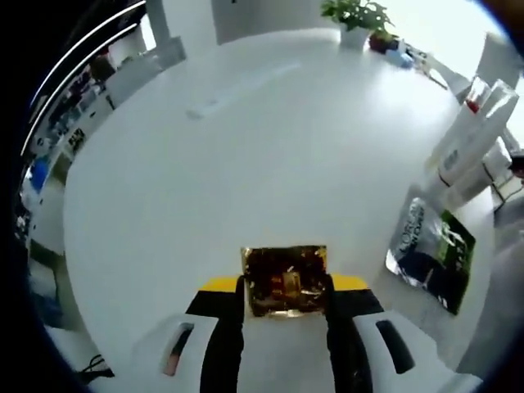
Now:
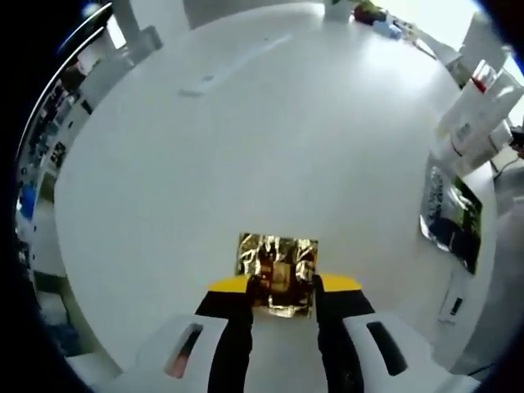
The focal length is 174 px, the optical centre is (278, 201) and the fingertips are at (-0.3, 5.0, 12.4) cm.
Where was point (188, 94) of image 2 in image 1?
[195, 115]
